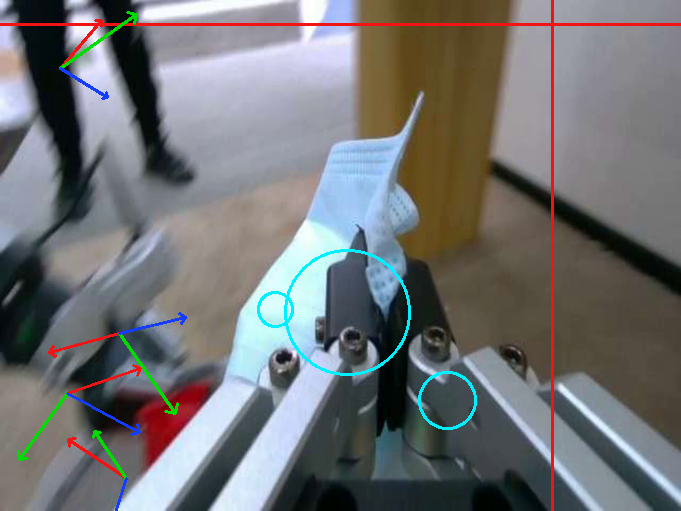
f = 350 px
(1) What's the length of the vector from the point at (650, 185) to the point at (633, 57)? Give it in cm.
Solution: 22.4 centimeters
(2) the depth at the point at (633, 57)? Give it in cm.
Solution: 77.5 centimeters
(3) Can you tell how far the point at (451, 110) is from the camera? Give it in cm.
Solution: 81.2 centimeters
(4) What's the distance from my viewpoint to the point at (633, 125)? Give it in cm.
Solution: 80.2 centimeters
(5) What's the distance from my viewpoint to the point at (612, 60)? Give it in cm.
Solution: 81.1 centimeters
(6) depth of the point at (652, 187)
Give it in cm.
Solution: 79.6 centimeters
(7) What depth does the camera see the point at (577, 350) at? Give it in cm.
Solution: 73.1 centimeters
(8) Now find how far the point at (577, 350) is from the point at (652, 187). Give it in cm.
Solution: 35.5 centimeters
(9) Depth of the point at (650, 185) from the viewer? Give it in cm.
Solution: 79.7 centimeters
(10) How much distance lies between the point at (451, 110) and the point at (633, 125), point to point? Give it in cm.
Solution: 43.0 centimeters
